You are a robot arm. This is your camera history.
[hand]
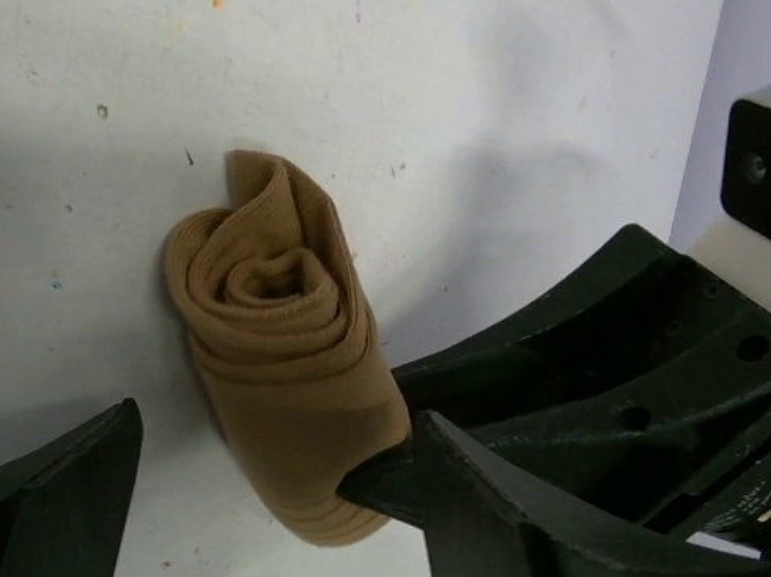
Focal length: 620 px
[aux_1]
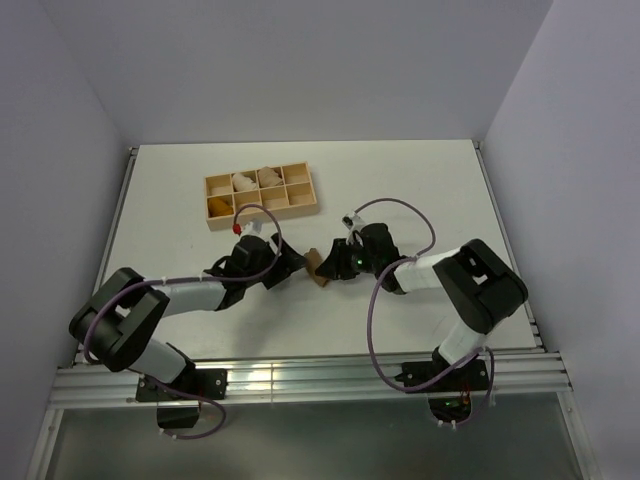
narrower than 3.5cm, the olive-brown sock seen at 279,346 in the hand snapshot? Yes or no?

no

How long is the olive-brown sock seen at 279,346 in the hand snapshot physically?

11.4cm

